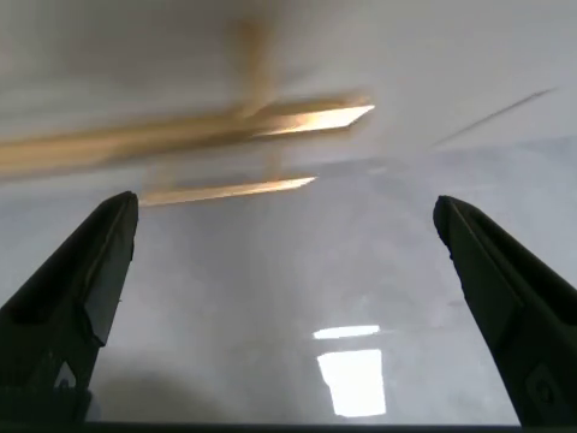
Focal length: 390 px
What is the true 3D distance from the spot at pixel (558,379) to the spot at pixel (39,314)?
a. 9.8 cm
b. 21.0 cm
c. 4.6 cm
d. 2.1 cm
a. 9.8 cm
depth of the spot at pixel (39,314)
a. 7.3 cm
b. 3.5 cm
a. 7.3 cm
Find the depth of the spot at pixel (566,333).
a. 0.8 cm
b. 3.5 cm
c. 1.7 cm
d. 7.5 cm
d. 7.5 cm
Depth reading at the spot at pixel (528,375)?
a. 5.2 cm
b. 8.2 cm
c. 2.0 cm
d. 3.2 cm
b. 8.2 cm
